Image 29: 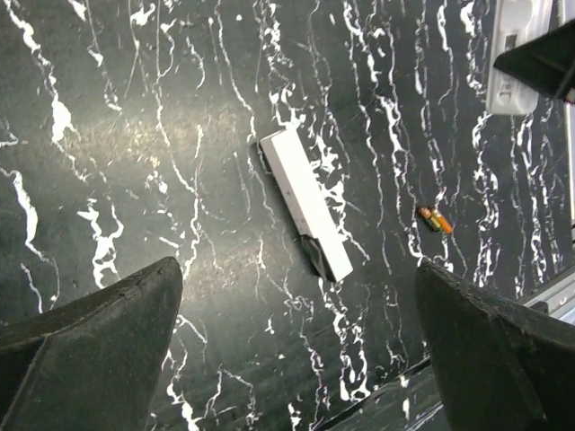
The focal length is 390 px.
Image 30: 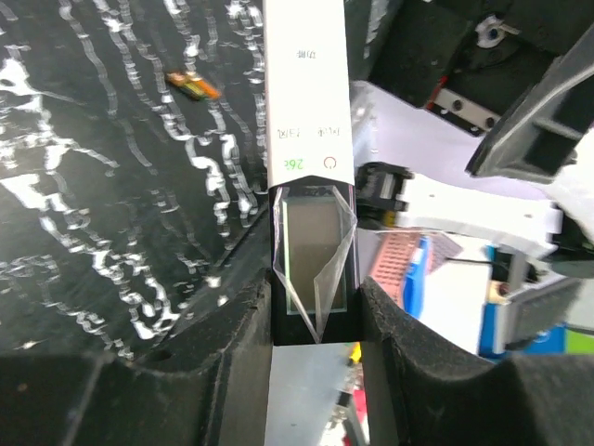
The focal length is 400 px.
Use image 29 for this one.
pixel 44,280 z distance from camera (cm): 28.1
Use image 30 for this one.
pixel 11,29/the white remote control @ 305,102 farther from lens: pixel 11,29
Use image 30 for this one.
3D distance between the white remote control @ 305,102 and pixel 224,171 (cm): 31.4
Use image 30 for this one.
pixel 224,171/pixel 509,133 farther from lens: pixel 224,171
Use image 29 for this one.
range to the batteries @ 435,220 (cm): 46.8
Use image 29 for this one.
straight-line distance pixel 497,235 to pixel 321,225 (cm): 33.3
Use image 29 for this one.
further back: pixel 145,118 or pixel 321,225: pixel 321,225
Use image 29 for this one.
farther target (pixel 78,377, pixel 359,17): pixel 359,17
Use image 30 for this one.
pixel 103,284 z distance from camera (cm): 32.9
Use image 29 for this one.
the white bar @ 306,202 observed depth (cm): 35.2
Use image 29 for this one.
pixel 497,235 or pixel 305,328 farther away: pixel 497,235
